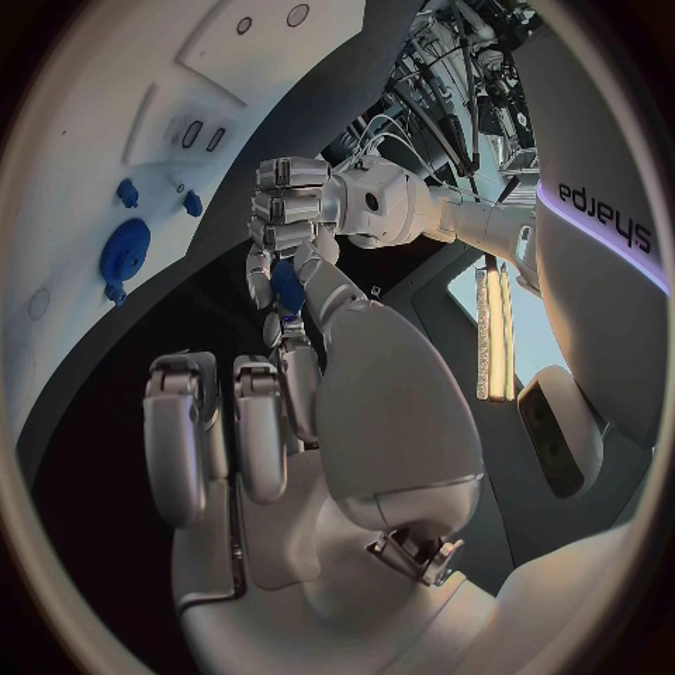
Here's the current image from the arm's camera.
Prompt: In this picture, how far from the camera is pixel <412, 270>?
Response: Looking through the camera, pixel <412, 270> is about 2.899 m away.

Prompt: Is pixel <208, 208> or pixel <319, 127> the nearer one?
Response: Out of pixel <208, 208> and pixel <319, 127>, closest to the camera is pixel <208, 208>.

Prompt: Camera-to-pixel <177, 213> range?
Response: Pixel <177, 213> has a depth from the camera of 0.173 m.

Prompt: Can you estimate how far pixel <412, 270> is from pixel <211, 242>?
Response: Pixel <412, 270> lies at a distance from pixel <211, 242> of about 3.098 m.

Prompt: Pixel <211, 242> or pixel <248, 135>, which one's closer?
Response: Of pixel <248, 135> and pixel <211, 242>, the one in front from the camera's view is pixel <248, 135>.

Prompt: Range to pixel <460, 276>?
Response: Pixel <460, 276> appears at a camera distance of 2.029 m.

Prompt: What distance separates pixel <460, 276> from pixel <208, 208>?
Response: Between pixel <460, 276> and pixel <208, 208>, the distance is 2.603 m.

